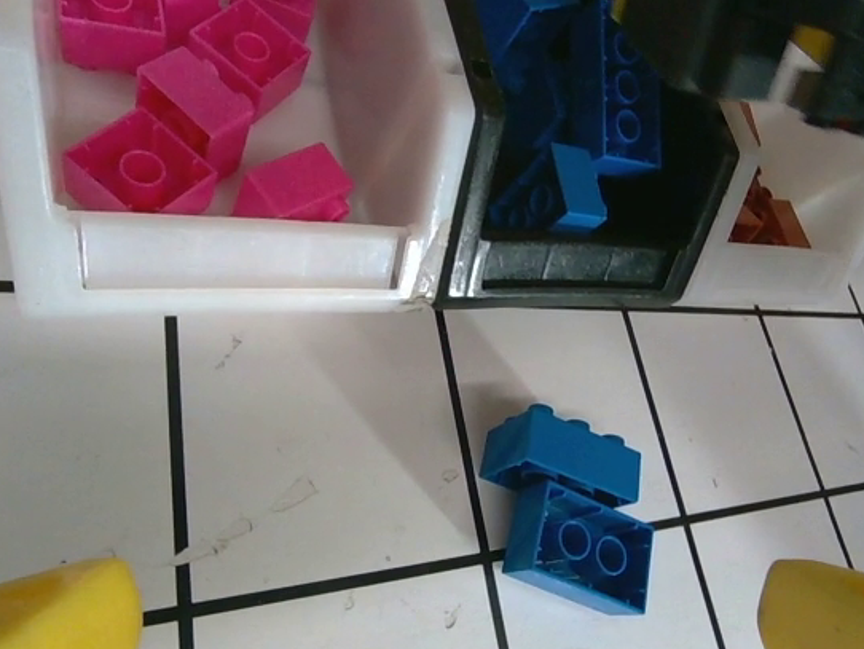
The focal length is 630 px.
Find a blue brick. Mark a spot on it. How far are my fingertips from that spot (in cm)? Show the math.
Where the fingertips would meet: at (448, 590), depth ≈ 9.4 cm
Blue brick: at (577, 549), depth ≈ 21.6 cm
Ahead = object depth - fingertip depth = 21.6 - 9.4 = 12.2 cm
Right of the fingertips ≈ 4.6 cm
Down from the fingertips ≈ 3.1 cm
Total distance = sqrt(ahead^2 + right^2 + down^2) = sqrt(12.2^2 + 4.6^2 + 3.1^2) = 13.4 cm
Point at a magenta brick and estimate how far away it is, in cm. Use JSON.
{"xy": [131, 166], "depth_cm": 19.3}
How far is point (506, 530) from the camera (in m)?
0.230
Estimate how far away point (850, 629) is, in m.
0.075
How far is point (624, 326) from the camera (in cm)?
29.5
